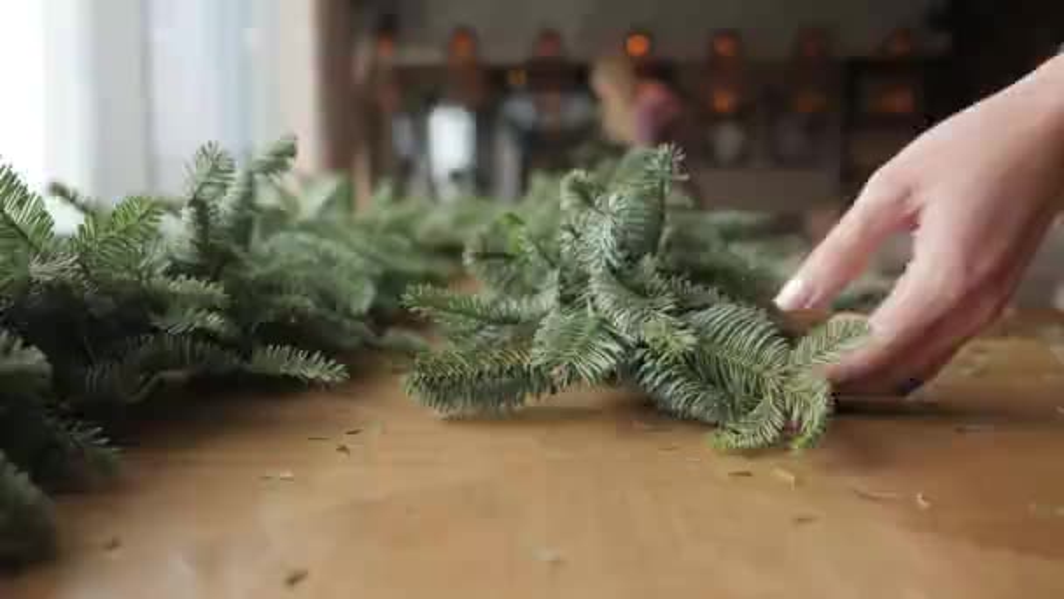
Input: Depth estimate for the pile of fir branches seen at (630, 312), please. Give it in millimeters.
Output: 1026 millimeters
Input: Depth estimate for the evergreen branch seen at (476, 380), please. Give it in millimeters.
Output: 1017 millimeters
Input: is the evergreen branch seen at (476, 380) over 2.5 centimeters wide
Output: Yes
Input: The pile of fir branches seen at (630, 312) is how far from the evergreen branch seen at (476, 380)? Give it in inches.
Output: 3.9 inches
